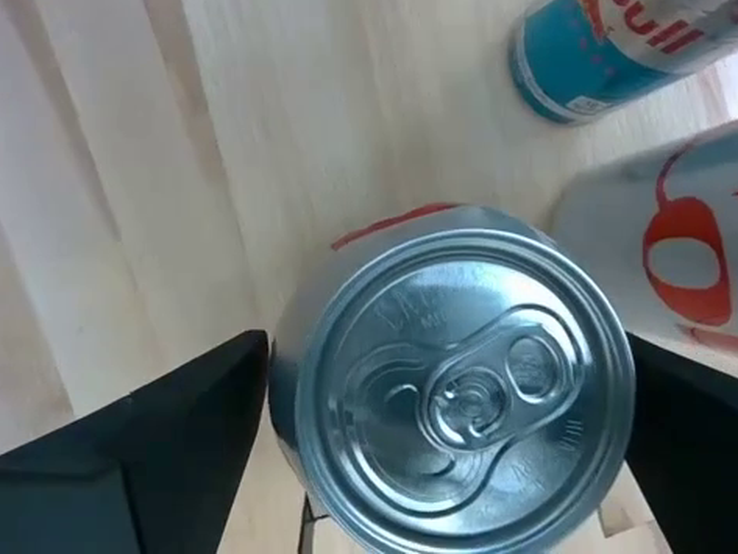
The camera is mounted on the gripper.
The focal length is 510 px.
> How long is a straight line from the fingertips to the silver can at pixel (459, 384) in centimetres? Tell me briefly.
It's 3 cm.
